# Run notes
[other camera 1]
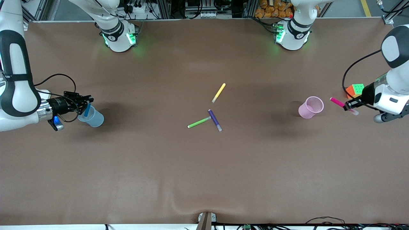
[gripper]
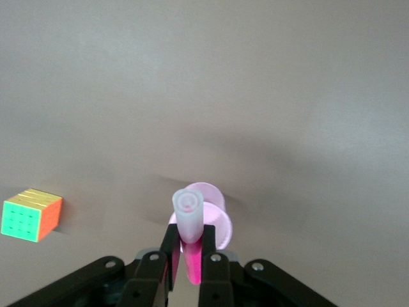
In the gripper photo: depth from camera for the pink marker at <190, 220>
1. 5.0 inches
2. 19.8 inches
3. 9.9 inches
1. 5.0 inches
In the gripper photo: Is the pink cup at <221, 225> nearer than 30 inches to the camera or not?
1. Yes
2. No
1. Yes
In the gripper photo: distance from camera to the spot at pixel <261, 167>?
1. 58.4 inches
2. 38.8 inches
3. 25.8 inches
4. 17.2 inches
4. 17.2 inches
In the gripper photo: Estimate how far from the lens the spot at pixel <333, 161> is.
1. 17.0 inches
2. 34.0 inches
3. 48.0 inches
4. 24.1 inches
1. 17.0 inches
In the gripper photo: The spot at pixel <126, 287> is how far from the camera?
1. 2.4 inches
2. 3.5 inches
2. 3.5 inches
